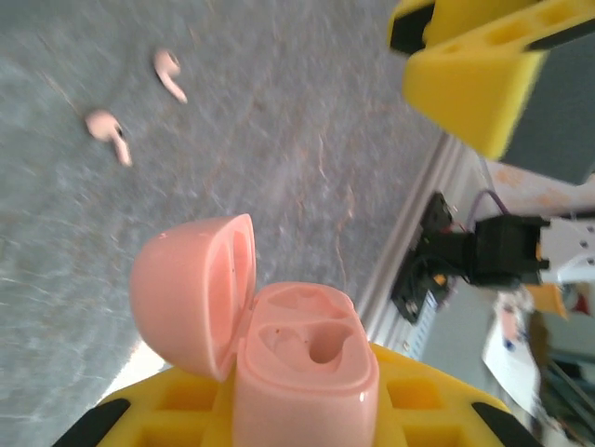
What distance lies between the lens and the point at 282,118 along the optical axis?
33.4cm

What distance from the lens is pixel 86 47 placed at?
21.8cm

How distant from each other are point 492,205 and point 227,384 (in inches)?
31.91

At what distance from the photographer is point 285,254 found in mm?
330

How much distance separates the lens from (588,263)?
14.36 inches

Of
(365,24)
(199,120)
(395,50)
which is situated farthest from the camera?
(365,24)

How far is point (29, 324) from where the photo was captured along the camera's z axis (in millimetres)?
194

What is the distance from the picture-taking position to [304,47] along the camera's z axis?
0.36 meters

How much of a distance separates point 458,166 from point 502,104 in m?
0.58

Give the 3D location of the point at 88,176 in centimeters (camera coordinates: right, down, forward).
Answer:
(-12.2, -2.9, 21.7)

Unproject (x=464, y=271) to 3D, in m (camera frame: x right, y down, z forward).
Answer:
(0.214, 0.059, 0.454)

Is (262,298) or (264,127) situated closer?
(262,298)

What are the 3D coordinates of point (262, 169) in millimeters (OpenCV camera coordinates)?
(-26, -47, 315)

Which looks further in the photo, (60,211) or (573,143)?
(60,211)

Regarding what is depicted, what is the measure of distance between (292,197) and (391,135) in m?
0.21

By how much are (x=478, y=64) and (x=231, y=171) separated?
0.703 feet

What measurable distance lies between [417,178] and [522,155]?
42.4cm

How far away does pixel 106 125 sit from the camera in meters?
0.21

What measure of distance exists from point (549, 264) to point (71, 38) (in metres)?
0.46

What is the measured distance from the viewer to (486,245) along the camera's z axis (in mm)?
425

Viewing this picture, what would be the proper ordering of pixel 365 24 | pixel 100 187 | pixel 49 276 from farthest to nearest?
pixel 365 24 → pixel 100 187 → pixel 49 276

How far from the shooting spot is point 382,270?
1.460ft
